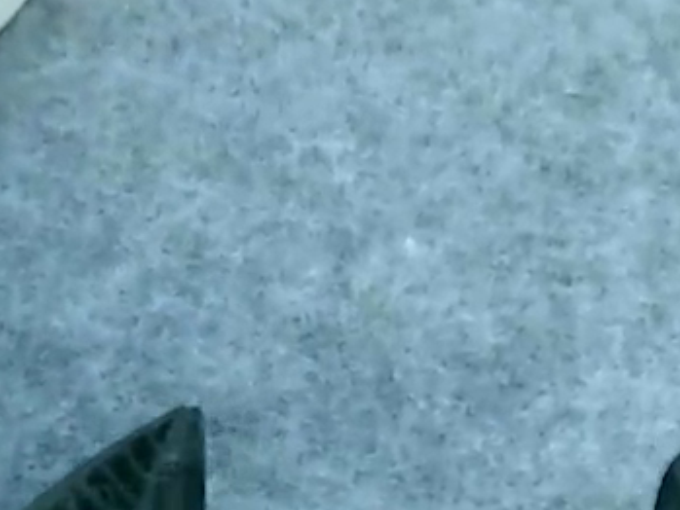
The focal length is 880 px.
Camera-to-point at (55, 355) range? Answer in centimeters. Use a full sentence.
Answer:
Seen from the camera, the point at (55, 355) lies at a depth of 13.7 cm.
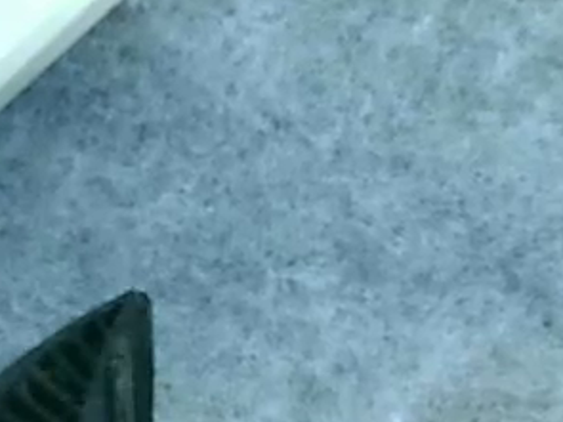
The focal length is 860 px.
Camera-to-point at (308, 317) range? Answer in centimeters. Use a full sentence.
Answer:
Seen from the camera, the point at (308, 317) lies at a depth of 12.4 cm.
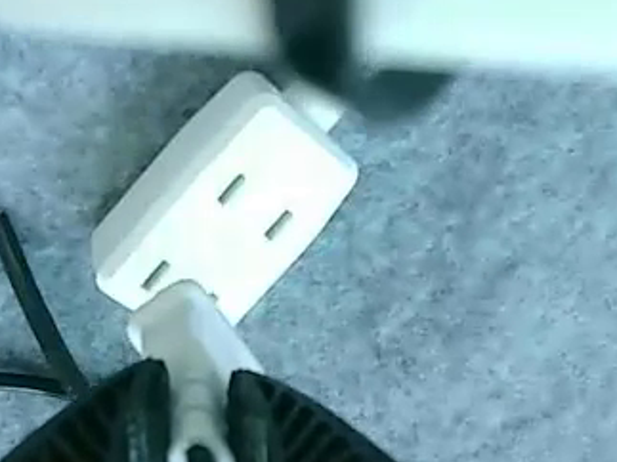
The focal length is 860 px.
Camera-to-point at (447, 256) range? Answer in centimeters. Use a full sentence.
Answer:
Seen from the camera, the point at (447, 256) lies at a depth of 20.9 cm.
